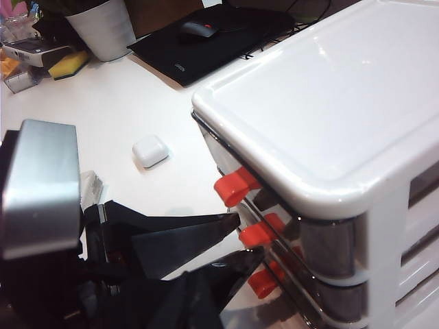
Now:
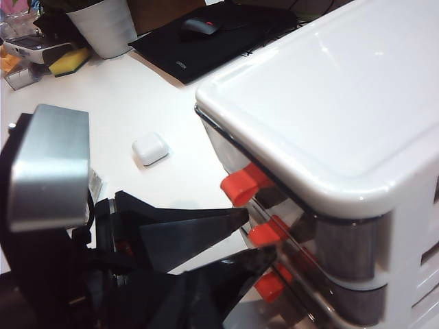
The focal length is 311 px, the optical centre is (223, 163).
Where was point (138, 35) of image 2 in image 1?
[137, 38]
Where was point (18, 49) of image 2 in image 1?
[17, 53]
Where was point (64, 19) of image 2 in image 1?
[63, 23]
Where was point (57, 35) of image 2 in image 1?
[56, 39]
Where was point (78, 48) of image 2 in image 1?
[77, 51]
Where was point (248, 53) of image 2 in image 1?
[246, 56]
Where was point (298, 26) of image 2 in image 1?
[296, 28]
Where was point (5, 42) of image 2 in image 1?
[4, 46]
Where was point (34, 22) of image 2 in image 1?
[33, 26]
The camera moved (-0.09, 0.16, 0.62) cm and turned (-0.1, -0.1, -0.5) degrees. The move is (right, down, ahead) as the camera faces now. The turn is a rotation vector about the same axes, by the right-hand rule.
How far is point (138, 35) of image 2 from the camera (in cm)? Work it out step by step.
Same point in image 1: (137, 38)
Lens distortion: small
With the camera's turn undone = (137, 38) rotated by (0.1, 0.1, 0.5) degrees = (139, 37)
Disparity in y = 37 - 35 = 2 px, too small to triangulate
Estimated depth ≈ 91.5 cm
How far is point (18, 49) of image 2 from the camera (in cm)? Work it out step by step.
Same point in image 1: (17, 53)
Lens distortion: small
With the camera's turn undone = (17, 53) rotated by (0.1, 0.1, 0.5) degrees = (19, 51)
Disparity in y = 51 - 49 = 2 px, too small to triangulate
Estimated depth ≈ 91.0 cm
